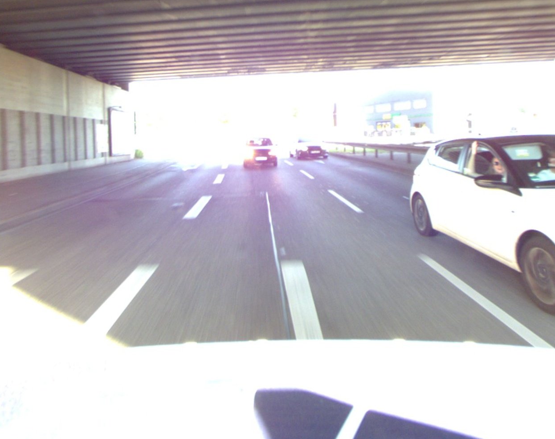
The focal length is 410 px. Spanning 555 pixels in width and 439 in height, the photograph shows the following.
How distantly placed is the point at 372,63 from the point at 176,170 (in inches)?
447

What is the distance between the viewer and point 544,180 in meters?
5.07

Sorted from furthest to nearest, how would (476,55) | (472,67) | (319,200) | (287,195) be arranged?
(472,67), (476,55), (287,195), (319,200)

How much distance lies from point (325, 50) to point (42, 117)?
1180cm

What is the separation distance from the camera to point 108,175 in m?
16.7

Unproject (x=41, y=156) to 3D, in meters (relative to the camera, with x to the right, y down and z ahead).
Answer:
(-9.03, -2.40, 15.04)

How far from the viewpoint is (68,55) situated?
15704mm

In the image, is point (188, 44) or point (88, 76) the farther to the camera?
point (88, 76)

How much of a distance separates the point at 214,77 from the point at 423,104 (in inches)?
1871

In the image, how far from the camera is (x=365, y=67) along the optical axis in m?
21.3

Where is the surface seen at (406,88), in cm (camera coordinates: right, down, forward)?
(2103, -2122, 6372)

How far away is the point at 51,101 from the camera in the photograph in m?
15.6

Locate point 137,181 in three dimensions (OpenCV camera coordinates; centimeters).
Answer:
(-549, -153, 1582)

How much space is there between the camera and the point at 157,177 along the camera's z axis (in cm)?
1742

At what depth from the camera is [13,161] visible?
528 inches

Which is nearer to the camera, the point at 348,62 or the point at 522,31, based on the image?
the point at 522,31

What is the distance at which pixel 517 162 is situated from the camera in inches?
191

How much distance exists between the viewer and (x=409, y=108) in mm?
63771

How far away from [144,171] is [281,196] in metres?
9.48

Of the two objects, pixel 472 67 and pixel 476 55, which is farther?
pixel 472 67

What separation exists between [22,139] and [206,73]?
1044cm

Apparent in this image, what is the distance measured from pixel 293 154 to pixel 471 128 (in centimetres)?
4993

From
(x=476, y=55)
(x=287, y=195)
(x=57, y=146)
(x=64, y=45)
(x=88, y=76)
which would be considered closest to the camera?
(x=287, y=195)
